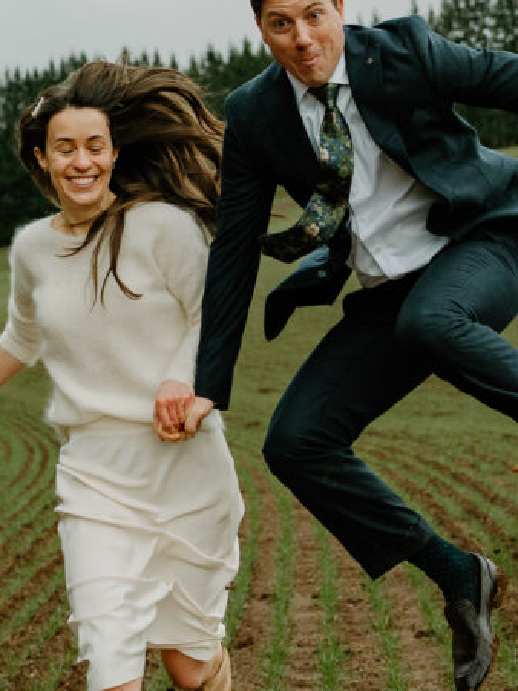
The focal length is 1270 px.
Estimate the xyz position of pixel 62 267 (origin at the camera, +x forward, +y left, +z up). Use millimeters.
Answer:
(4349, 675, 269)

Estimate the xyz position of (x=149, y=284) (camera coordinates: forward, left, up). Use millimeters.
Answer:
(4337, 374, 210)

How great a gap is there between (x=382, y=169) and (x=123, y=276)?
96cm

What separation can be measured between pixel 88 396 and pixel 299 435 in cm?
73

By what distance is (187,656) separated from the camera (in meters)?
4.65

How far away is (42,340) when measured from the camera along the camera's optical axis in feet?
14.9

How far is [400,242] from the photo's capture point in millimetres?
4429

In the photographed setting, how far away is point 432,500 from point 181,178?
954cm

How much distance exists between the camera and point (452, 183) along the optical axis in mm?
4304

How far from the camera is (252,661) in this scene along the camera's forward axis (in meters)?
7.72

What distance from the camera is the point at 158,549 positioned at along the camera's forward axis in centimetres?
441

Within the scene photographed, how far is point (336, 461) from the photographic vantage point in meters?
4.48

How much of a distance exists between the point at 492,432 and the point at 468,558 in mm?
16534

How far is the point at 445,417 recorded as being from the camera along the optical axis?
77.7ft

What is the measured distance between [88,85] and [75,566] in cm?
167

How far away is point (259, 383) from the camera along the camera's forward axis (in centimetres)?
3035

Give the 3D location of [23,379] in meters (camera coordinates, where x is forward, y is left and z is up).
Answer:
(35.27, 6.50, -0.91)

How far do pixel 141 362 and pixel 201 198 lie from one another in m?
0.73
